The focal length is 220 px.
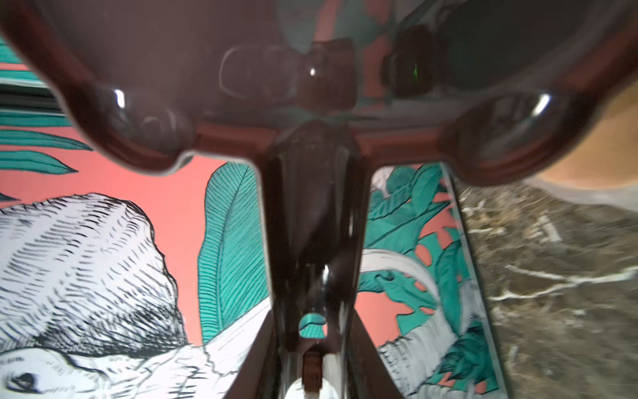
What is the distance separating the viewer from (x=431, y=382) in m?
0.416

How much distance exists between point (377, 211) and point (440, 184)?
0.200 meters

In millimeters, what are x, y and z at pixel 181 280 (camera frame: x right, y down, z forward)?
(-215, 134, 368)

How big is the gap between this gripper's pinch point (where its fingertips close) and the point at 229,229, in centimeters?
35.3

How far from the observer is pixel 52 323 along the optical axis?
0.312 m

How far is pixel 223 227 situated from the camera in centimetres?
41.1

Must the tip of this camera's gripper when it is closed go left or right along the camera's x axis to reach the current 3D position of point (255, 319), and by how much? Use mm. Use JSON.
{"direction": "left", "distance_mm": 95}

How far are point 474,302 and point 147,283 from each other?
0.637 m

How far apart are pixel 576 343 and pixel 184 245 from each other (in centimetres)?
60.3

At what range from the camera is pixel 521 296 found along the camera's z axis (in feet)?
1.233

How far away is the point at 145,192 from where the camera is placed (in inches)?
15.68

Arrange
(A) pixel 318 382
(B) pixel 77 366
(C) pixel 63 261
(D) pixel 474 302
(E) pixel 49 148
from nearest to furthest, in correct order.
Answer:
(A) pixel 318 382
(B) pixel 77 366
(C) pixel 63 261
(E) pixel 49 148
(D) pixel 474 302

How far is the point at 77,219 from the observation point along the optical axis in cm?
36.0

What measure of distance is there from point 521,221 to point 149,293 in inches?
24.31

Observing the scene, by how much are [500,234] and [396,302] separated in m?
0.224

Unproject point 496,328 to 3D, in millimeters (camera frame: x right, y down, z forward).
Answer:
(341, 234, 414)

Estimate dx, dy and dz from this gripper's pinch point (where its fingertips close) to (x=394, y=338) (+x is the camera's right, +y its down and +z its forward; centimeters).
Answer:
(15.6, 20.7, 32.9)

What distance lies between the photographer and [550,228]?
0.339 meters

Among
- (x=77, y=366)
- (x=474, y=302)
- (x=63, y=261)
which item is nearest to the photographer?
(x=77, y=366)

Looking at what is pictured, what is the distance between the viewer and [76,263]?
34.0cm

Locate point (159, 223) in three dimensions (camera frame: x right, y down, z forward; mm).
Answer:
(-264, 50, 387)

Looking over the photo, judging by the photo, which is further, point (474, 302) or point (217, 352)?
point (474, 302)

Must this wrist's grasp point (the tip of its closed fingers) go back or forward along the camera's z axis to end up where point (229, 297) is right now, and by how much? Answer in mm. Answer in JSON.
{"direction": "forward", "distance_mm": 283}

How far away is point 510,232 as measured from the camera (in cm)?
39.2

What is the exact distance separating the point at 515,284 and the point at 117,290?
0.650 metres

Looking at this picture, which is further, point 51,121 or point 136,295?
point 51,121
